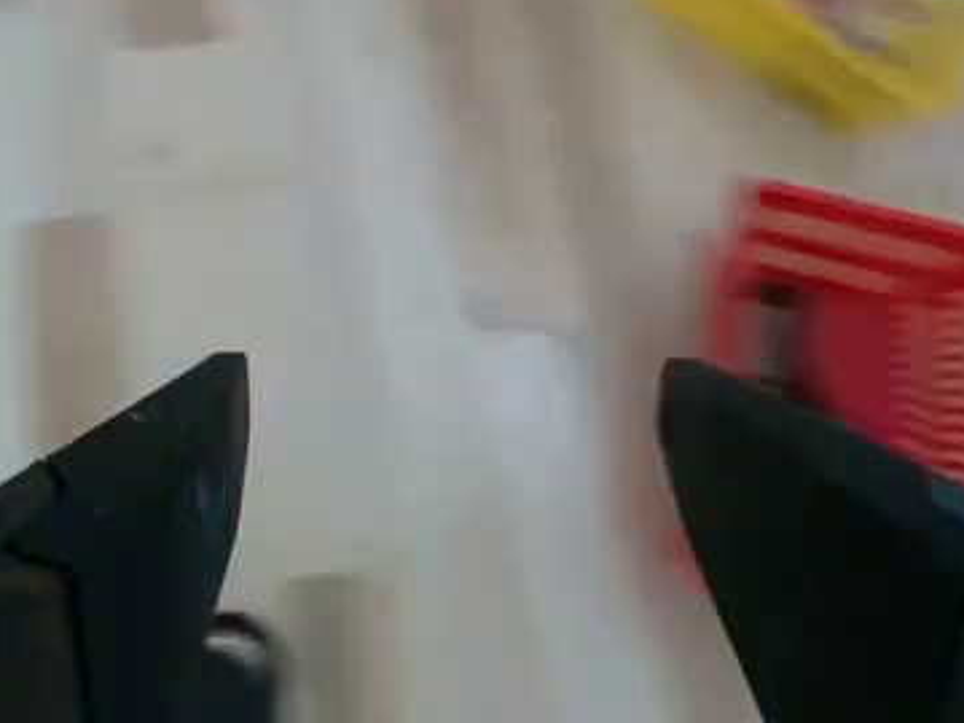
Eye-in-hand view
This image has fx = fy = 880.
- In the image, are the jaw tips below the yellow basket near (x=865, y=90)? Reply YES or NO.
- YES
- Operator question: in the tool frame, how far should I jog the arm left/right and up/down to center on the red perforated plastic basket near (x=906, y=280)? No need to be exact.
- right by 8 in / down by 3 in
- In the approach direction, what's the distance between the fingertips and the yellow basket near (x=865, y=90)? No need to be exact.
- roughly 10 in
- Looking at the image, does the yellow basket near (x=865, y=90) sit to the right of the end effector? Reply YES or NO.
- YES
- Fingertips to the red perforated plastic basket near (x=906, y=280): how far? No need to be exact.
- roughly 12 in
